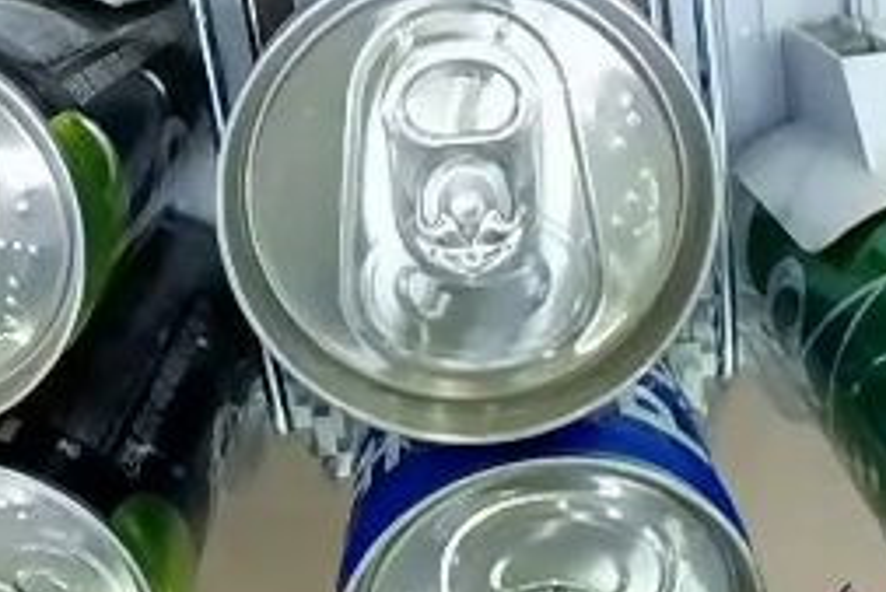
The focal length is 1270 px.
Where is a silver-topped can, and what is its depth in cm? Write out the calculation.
Location: (471, 204)
Edge pixels: (264, 61), (682, 318)
Size in the image = √((682 - 264)² + (318 - 61)²) = 491 px
Actual size ≈ 5.0 cm
Depth = focal length × actual size / size in the image = 1270 × 5.0 / 491 = 12.9 cm
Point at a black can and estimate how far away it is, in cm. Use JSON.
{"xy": [12, 541], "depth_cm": 16.4}
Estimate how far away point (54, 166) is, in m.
0.146
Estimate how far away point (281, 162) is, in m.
0.127
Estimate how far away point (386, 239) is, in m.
0.129
